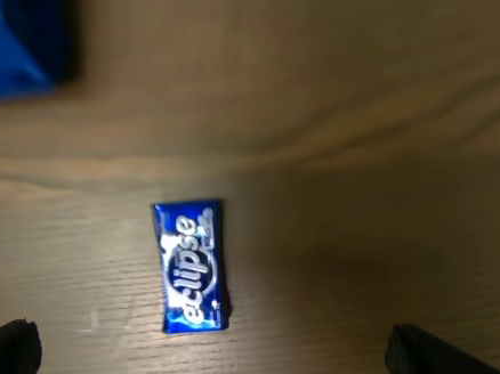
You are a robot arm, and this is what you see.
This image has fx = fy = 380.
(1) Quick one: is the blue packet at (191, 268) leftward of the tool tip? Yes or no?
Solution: yes
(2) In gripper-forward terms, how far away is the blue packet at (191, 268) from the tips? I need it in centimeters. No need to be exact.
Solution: 10 centimeters along the approach axis.
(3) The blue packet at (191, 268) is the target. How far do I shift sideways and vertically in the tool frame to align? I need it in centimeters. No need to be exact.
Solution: Go 2 centimeters to the left and 6 centimeters down.
